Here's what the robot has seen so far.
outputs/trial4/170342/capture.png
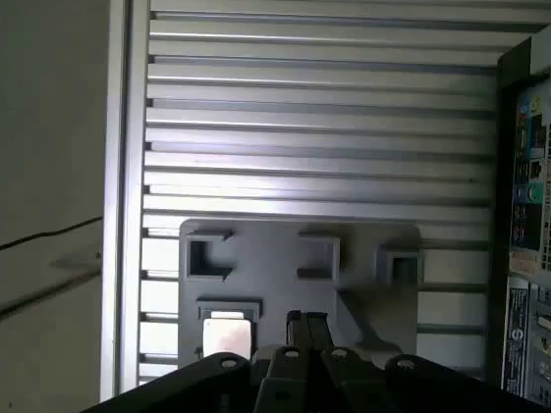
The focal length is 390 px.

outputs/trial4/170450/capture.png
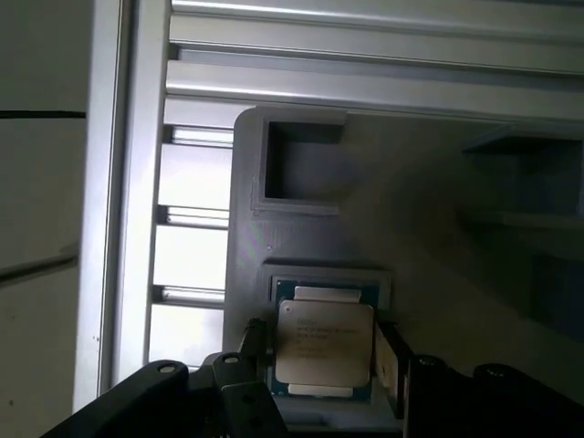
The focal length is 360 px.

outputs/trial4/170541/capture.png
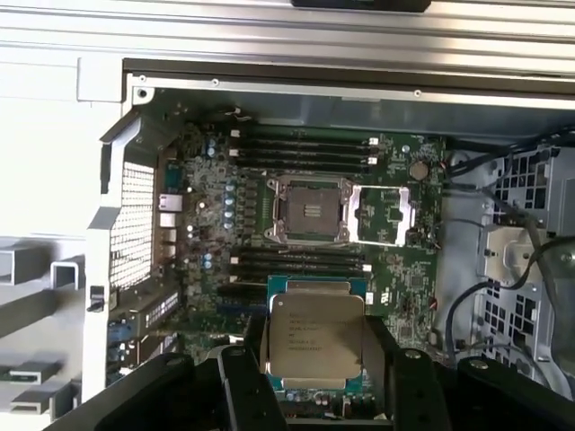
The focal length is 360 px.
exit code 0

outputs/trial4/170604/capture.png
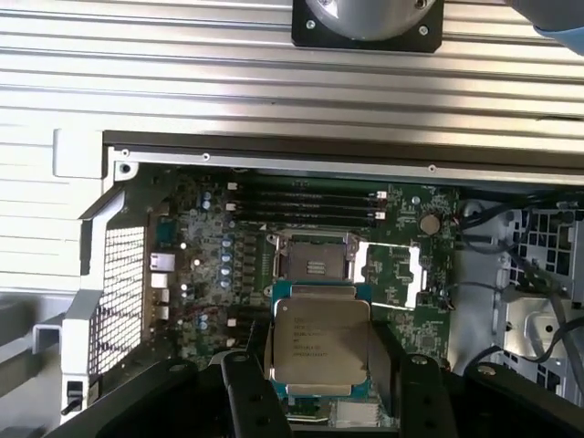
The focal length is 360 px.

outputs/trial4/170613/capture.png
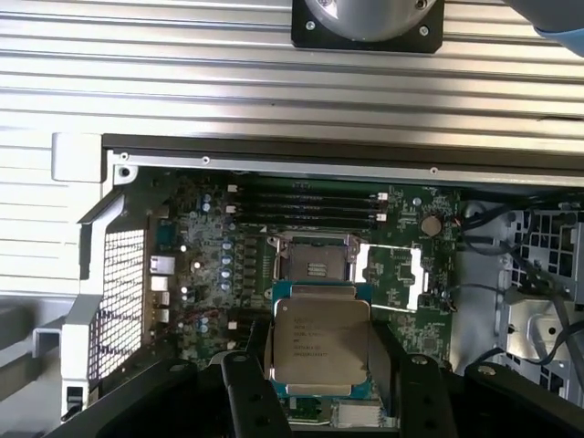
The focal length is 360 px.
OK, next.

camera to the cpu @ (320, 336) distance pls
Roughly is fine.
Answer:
Approximately 16 centimeters.
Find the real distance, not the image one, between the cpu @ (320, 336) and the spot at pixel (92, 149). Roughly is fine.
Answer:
Approximately 17 centimeters.
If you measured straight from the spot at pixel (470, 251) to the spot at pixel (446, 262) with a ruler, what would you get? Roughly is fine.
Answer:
Approximately 4 centimeters.
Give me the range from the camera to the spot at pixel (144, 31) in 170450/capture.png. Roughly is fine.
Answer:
Approximately 17 centimeters.
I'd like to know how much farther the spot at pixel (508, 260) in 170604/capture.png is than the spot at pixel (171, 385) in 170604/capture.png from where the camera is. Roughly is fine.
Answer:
Approximately 29 centimeters.
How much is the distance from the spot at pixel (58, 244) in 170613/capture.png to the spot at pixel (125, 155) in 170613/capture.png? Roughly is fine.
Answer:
Approximately 25 centimeters.
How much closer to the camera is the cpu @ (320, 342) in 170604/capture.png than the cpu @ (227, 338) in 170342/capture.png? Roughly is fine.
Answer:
18 centimeters.
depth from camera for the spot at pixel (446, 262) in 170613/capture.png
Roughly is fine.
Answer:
Approximately 37 centimeters.
